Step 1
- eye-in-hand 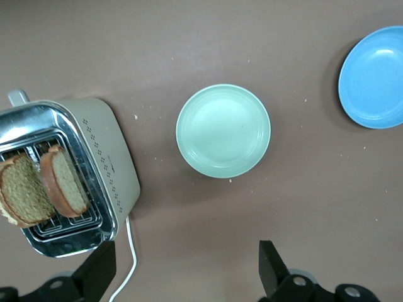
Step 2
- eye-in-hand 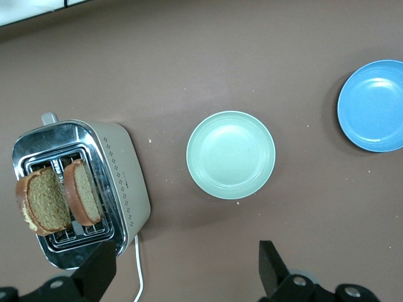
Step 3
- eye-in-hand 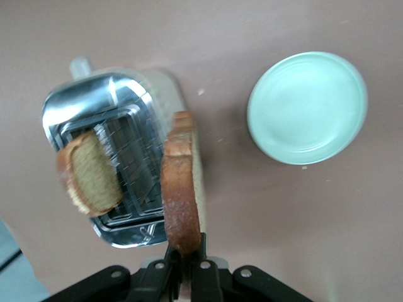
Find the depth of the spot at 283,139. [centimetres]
Depth: 46.8 centimetres.
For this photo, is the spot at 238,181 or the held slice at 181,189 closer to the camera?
The held slice at 181,189.
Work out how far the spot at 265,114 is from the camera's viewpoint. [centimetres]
I'd estimate 45.3 centimetres.
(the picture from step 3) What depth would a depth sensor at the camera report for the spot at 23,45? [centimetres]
The camera is 46.0 centimetres from the spot at 23,45.
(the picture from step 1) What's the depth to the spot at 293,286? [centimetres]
Close to 10.0 centimetres.
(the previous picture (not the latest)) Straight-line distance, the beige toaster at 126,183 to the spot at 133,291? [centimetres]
Straight line: 33.4 centimetres.
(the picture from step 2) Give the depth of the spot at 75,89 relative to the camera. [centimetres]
Approximately 57.0 centimetres.
